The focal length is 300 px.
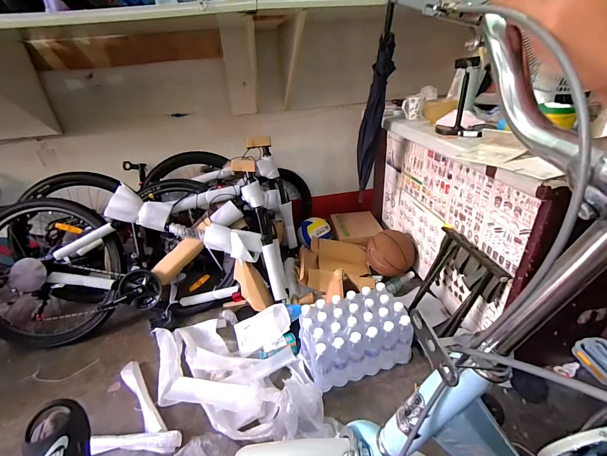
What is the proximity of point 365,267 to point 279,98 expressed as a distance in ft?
3.520

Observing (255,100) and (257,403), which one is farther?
(255,100)

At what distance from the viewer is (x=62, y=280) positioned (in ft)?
4.105

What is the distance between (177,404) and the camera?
3.320ft

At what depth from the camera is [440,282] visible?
1.300 meters

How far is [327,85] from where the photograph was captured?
1.748 meters

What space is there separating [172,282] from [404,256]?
1106 mm

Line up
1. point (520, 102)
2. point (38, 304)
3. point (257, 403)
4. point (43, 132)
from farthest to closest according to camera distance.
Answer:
point (43, 132) → point (38, 304) → point (257, 403) → point (520, 102)

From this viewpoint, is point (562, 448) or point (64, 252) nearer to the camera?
point (562, 448)

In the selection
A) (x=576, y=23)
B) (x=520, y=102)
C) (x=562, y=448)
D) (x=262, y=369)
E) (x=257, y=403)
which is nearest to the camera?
(x=576, y=23)

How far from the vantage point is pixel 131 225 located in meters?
1.330

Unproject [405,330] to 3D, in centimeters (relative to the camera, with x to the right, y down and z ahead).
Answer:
(35.1, 35.1, 103.3)

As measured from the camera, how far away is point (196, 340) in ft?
3.892

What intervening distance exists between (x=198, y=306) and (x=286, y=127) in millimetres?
1161

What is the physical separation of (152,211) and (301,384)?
95.8 centimetres

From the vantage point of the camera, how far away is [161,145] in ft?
5.544

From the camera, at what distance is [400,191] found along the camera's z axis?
5.307ft

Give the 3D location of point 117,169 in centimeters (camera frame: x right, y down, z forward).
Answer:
(-99.4, -31.1, 160.7)

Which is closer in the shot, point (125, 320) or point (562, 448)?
point (562, 448)

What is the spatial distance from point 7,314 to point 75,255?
39.5cm

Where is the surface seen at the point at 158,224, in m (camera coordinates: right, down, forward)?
(-0.657, -0.017, 1.359)

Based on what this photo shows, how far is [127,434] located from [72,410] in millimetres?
372

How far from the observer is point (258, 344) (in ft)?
3.845
